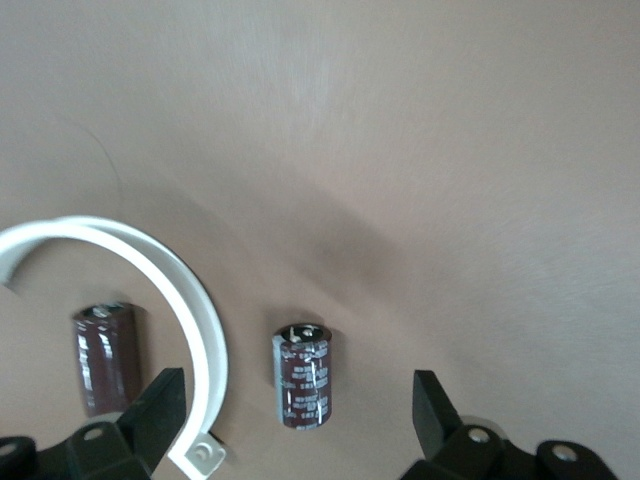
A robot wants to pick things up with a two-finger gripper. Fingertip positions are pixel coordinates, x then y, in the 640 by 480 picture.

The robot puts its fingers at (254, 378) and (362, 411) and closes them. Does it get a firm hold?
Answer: Yes

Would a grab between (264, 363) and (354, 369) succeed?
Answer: Yes

